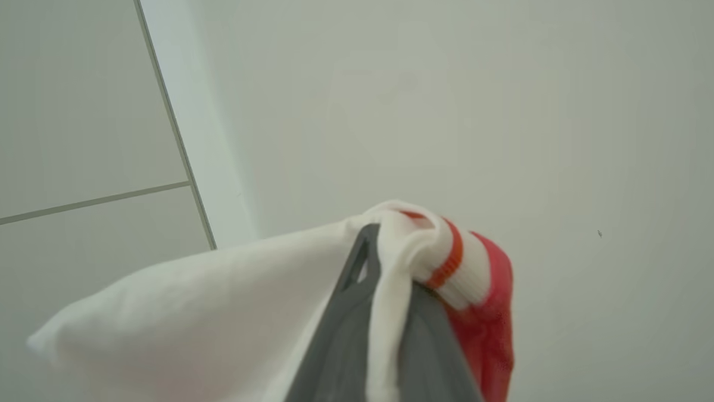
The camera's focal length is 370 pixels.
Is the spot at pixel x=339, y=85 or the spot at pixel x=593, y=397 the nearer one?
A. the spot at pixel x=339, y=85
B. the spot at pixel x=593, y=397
B
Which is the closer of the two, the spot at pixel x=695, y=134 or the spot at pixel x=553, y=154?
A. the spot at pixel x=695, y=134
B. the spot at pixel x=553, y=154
A
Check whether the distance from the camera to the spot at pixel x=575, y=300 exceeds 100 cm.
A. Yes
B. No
B
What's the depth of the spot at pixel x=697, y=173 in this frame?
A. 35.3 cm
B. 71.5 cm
A
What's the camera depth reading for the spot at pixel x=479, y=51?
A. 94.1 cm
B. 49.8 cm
B
